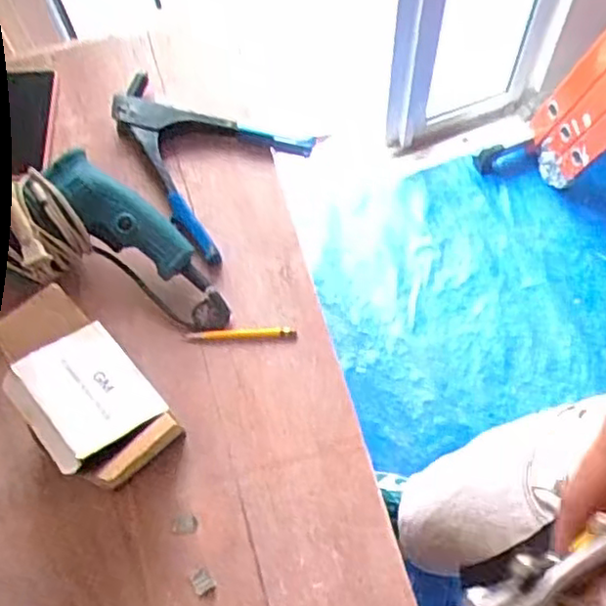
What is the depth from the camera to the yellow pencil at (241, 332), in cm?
74.4
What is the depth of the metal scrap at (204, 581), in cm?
65.1
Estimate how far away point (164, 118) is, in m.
0.806
